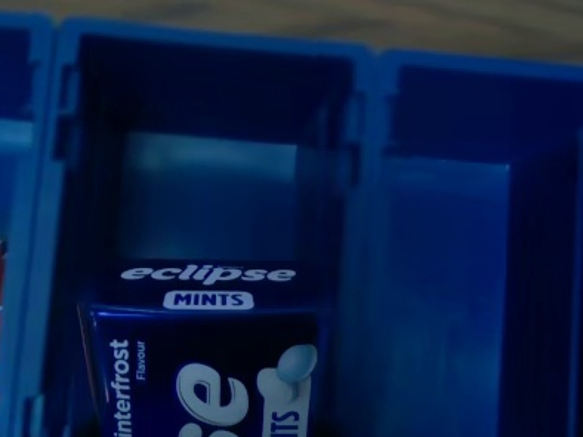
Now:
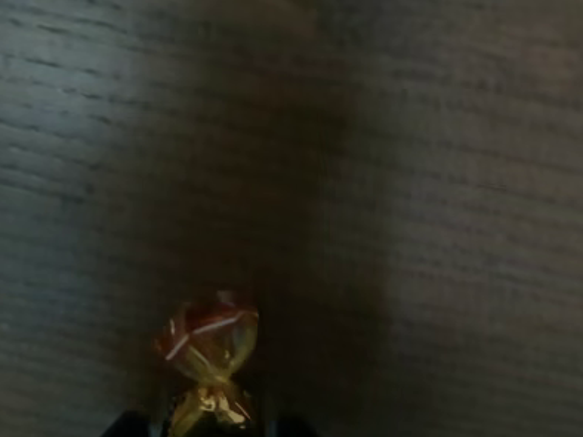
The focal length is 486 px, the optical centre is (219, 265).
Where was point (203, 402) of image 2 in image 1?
moved
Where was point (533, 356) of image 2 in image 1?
out of view
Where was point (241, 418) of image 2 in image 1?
moved
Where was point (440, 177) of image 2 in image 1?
out of view
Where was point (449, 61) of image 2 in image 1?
out of view
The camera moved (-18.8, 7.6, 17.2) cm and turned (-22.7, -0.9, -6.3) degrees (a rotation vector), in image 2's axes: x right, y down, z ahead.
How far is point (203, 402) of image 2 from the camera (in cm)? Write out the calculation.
Same point in image 1: it moved, so can't triangulate
Depth by eye ≈ 8.1 cm
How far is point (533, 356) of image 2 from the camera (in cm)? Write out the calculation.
Same point in image 1: out of view, so can't triangulate
Depth by eye ≈ 9.2 cm
